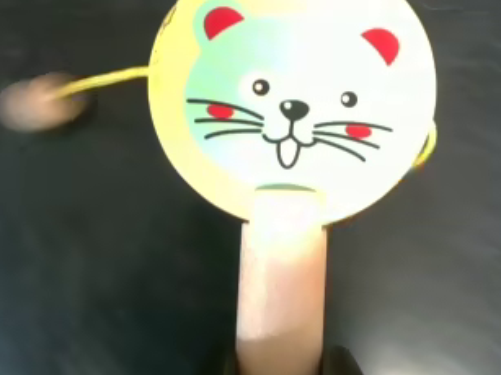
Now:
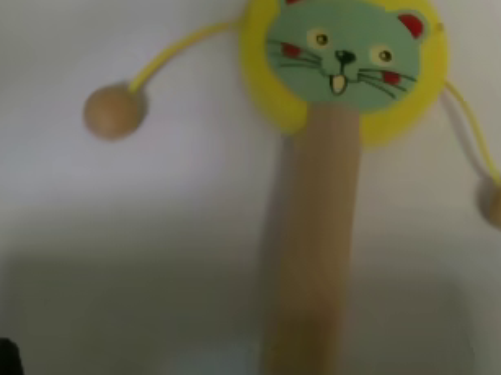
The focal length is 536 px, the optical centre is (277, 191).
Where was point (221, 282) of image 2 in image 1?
out of view
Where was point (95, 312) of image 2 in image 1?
out of view
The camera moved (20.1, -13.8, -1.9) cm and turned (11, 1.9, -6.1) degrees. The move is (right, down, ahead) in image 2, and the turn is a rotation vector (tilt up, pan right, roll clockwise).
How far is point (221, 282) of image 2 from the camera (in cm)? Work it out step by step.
Match in image 1: out of view, so can't triangulate
Depth by eye ≈ 13.9 cm
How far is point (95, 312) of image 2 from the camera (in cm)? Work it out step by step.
Match in image 1: out of view, so can't triangulate
Depth by eye ≈ 13.4 cm
